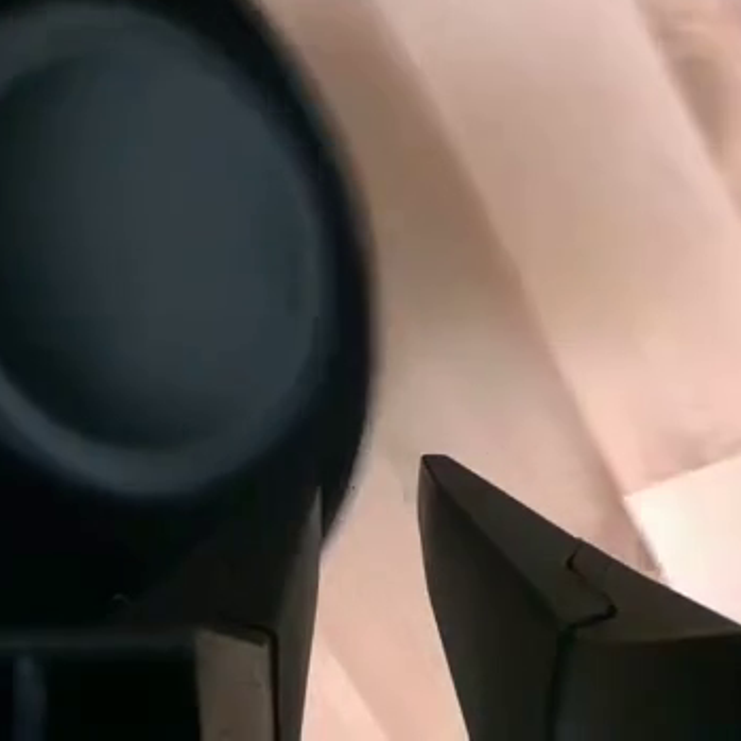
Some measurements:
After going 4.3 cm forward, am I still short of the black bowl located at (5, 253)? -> Yes.
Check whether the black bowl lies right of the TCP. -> No.
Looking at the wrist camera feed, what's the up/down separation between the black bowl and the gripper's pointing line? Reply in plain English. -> In the end effector frame, the vertical misalignment between the approach axis and the black bowl is 1.8 cm up.
